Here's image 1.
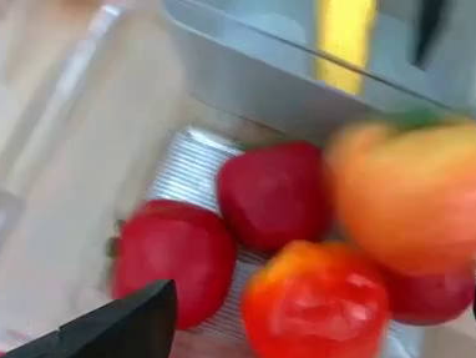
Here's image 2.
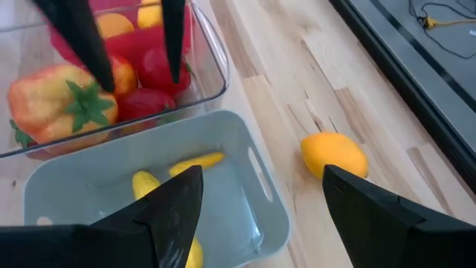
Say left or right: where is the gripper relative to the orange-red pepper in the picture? Right.
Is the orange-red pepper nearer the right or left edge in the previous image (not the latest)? Right.
